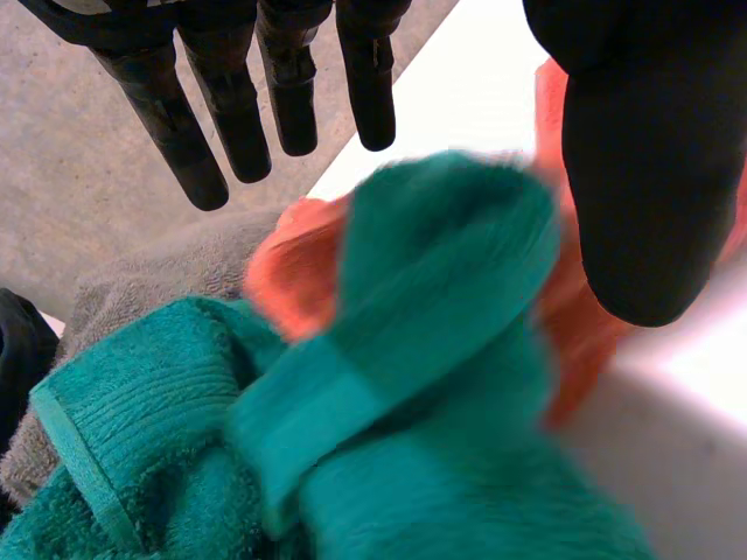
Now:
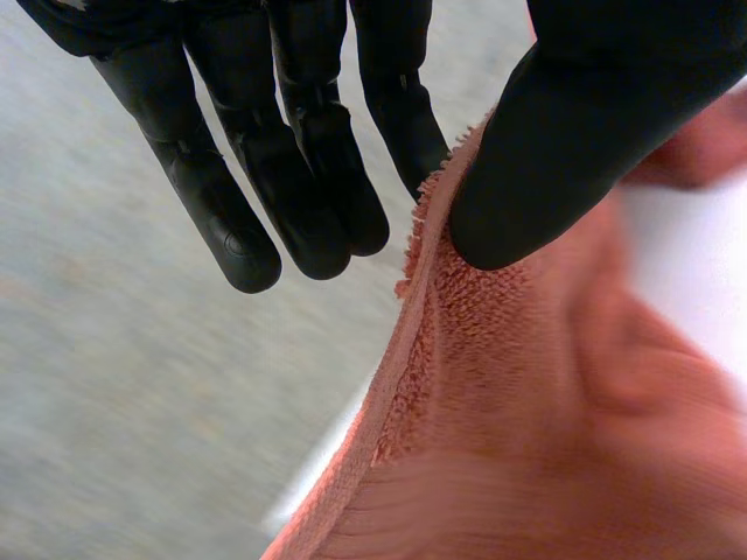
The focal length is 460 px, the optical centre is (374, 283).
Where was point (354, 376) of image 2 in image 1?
[332, 131]
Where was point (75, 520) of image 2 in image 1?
[62, 252]
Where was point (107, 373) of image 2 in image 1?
[73, 102]
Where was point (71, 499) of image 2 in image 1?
[55, 231]
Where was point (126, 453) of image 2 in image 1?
[105, 190]
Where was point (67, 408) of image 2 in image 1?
[33, 137]
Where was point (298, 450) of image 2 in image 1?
[277, 202]
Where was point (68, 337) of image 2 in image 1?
[19, 53]
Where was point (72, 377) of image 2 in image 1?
[33, 102]
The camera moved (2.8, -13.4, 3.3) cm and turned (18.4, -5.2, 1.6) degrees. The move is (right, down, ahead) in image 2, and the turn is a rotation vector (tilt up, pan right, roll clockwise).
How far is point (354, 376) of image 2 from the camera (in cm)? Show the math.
In image 1: (332, 131)
Lens distortion: small
Corrected for the turn = (332, 131) rotated by (-18.4, 5.2, -1.6) degrees = (373, 285)
Disparity in y = 285 - 376 = -91 px
Pixels from centre = 285 - 283 = 2 px
Depth = (focal length * move down - pixels from centre * move ahead) / disparity = (460 * (-13.4) - 2 * 3.3) / (-91) = (-6164 - 6.6) / (-91) = -6170.6 / (-91) = 67.8 cm
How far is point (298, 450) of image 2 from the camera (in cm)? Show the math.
In image 1: (277, 202)
Lens distortion: small
Corrected for the turn = (277, 202) rotated by (-18.4, 5.2, -1.6) degrees = (320, 353)
Disparity in y = 353 - 450 = -97 px
Pixels from centre = 353 - 283 = 70 px
Depth = (focal length * move down - pixels from centre * move ahead) / disparity = (460 * (-13.4) - 70 * 3.3) / (-97) = (-6164 - 231) / (-97) = -6395 / (-97) = 65.9 cm
